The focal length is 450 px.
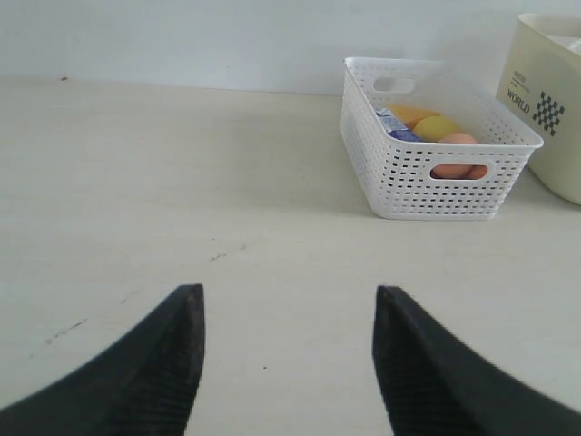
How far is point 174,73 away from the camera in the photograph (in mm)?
640

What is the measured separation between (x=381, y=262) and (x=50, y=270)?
26.6cm

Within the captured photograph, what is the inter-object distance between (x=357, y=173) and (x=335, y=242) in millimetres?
117

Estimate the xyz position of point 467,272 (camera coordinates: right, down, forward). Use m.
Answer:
(0.152, 0.064, 0.382)

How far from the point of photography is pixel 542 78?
19.69 inches

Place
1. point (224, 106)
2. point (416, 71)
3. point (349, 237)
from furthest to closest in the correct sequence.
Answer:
point (224, 106) → point (416, 71) → point (349, 237)

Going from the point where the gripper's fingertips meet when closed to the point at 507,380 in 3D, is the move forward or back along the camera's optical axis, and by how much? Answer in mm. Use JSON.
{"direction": "back", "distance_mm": 44}

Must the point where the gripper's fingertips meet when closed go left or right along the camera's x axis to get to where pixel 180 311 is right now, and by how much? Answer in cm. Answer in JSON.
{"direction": "left", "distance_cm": 2.5}

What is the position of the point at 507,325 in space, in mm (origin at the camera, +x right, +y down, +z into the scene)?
(164, 96, 339)

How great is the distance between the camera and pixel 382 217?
433mm

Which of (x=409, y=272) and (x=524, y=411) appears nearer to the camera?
(x=524, y=411)

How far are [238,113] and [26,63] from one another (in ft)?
0.994

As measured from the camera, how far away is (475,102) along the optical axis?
19.83 inches

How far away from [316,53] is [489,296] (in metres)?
0.410

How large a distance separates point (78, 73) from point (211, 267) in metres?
0.426

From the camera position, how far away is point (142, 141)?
20.29 inches

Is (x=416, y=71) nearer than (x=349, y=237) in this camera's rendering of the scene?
No

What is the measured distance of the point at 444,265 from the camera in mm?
387

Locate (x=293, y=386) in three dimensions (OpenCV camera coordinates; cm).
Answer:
(0.3, 12.0, 28.6)

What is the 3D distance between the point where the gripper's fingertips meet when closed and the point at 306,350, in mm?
201

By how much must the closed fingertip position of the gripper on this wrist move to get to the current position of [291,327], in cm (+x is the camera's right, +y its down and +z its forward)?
(0.0, 6.1, 20.2)

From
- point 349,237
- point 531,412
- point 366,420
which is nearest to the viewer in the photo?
point 531,412

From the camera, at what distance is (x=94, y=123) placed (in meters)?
0.539

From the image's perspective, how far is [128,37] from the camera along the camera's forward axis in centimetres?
60.8

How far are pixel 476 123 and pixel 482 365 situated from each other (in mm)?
465

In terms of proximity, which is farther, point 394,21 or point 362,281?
point 394,21

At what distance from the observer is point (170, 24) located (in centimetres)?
59.9
